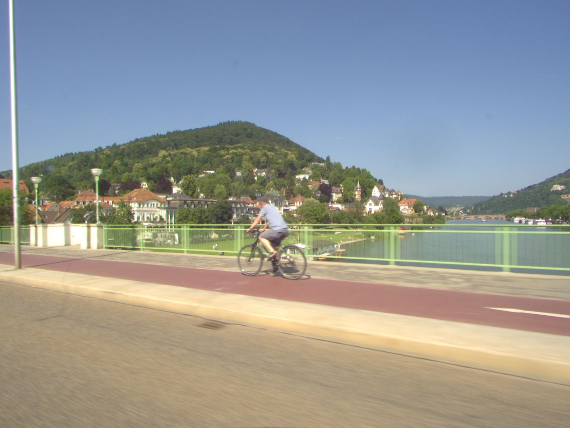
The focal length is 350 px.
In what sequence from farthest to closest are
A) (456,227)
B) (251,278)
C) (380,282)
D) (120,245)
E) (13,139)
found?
(120,245) > (13,139) > (456,227) > (251,278) > (380,282)

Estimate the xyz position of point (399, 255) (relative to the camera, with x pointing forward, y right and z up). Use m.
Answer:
(9.19, 2.95, -1.04)

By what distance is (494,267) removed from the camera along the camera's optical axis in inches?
324

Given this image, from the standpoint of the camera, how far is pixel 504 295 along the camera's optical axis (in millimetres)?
6123

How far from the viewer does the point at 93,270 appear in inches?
353

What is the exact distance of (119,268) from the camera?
9.48 meters

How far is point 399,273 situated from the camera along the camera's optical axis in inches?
326

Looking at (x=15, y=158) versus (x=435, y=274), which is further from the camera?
(x=15, y=158)

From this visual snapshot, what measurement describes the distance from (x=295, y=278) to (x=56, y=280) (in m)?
5.52

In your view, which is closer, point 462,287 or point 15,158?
point 462,287

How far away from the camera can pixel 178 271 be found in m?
8.70

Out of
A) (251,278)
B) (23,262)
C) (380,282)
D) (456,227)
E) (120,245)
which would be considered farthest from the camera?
(120,245)

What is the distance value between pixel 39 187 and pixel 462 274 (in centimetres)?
2001

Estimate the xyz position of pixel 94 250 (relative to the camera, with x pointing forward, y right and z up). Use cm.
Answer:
(1479, -830, -151)

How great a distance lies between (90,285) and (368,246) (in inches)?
271

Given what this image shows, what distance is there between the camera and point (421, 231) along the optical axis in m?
8.96

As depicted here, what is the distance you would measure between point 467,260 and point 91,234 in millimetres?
14912

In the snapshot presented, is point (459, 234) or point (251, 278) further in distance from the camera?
point (459, 234)

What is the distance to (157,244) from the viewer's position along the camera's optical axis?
13566 millimetres

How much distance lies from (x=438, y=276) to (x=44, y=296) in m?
8.43

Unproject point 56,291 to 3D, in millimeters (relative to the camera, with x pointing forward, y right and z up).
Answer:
(7423, -5040, -1646)

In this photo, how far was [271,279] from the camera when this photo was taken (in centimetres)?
763

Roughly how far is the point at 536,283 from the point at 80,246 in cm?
1725
